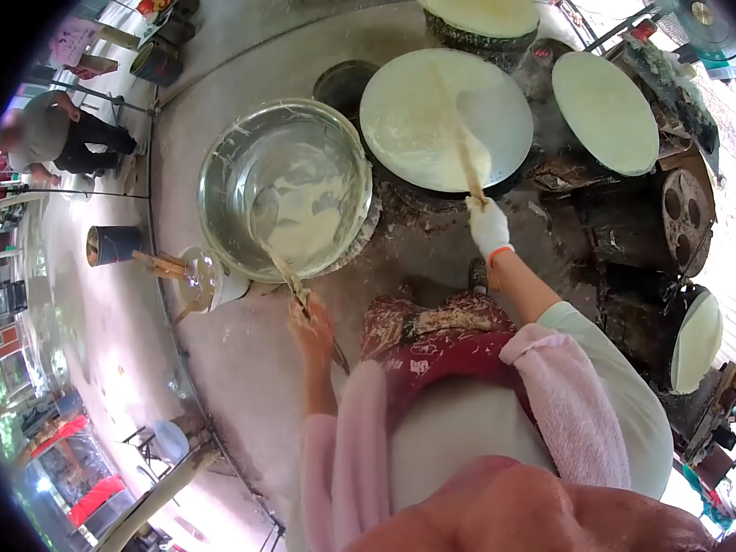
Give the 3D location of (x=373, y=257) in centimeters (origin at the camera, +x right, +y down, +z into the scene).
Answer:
(2.4, -8.8, 136.8)

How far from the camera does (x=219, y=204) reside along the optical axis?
2.575 ft

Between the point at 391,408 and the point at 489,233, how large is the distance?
0.336 m

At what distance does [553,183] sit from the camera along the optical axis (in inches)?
33.25

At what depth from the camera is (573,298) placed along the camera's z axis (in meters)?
1.255

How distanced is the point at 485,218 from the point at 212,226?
71.8 centimetres

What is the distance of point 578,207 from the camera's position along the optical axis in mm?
969

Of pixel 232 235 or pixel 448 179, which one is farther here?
pixel 232 235

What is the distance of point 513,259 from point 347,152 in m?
0.604

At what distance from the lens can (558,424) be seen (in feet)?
0.488

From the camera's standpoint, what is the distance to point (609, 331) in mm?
899

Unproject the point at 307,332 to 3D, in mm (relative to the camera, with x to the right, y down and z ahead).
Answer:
(-91, 83, 407)

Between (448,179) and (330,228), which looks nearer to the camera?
(448,179)

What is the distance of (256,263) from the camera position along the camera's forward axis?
2.558 ft

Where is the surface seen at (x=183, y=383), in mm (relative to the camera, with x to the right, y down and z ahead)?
(-1450, 782, 1723)

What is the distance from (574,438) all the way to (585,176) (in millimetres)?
867

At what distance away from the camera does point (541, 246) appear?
4.132 ft

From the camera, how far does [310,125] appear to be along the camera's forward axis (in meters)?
0.783

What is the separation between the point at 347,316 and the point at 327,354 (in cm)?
101.0

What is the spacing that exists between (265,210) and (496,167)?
46.6 cm
